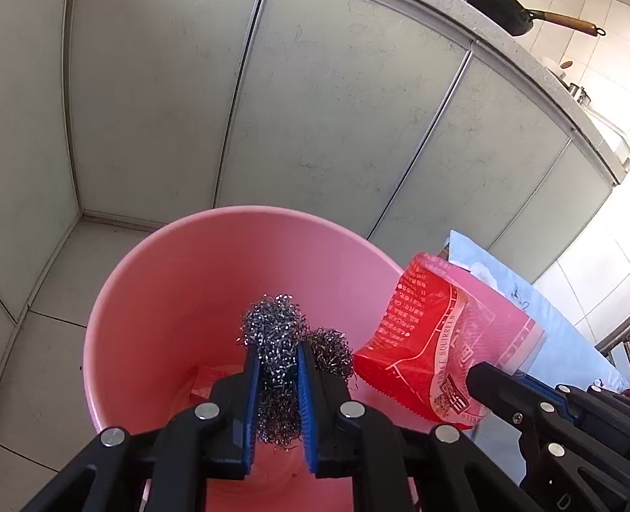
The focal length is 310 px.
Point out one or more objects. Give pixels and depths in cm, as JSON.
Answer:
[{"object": "steel wool", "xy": [275, 336], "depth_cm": 11.6}]

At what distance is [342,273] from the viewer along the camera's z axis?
25.2 cm

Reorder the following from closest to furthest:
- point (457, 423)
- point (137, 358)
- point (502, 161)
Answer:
point (457, 423) → point (137, 358) → point (502, 161)

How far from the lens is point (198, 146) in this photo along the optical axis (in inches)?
22.92

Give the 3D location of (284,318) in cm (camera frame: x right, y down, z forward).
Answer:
(-1.2, 2.5, 12.2)

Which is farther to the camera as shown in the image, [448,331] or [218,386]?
[448,331]

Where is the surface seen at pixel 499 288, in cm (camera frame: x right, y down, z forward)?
(19.6, 3.0, 28.3)

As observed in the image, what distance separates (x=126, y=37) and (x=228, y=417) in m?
0.633

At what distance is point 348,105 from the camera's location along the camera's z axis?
1.788 ft

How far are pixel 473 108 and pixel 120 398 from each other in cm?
72.0

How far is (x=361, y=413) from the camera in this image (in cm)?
7.5

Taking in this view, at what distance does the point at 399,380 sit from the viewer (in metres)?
0.132

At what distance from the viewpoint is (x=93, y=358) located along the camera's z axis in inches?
4.39

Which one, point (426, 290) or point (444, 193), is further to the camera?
point (444, 193)

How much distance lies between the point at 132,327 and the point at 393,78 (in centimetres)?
57.7

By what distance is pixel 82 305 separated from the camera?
0.548 metres

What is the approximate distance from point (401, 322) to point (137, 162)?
66.4cm

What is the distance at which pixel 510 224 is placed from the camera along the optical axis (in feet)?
2.562
